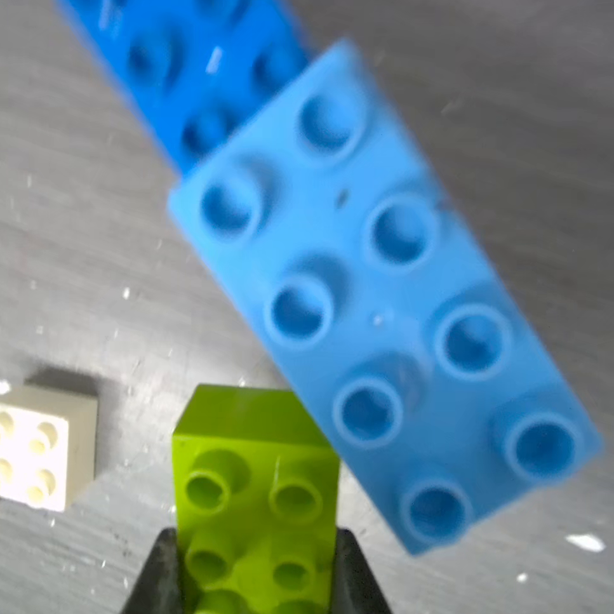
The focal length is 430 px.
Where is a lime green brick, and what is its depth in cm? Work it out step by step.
Location: (256, 462)
Opposite edges: (178, 535), (334, 535)
Size in the image = 334 − 178 = 156 px
Actual size ≈ 2.9 cm
Distance = focal length × actual size ÷ size in the image = 430 × 2.9 ÷ 156 = 8.0 cm
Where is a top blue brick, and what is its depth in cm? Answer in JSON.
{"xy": [193, 33], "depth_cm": 7.1}
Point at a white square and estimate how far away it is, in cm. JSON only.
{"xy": [40, 425], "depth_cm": 14.0}
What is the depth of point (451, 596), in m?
0.146
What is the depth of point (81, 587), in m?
0.172
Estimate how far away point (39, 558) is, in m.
0.173
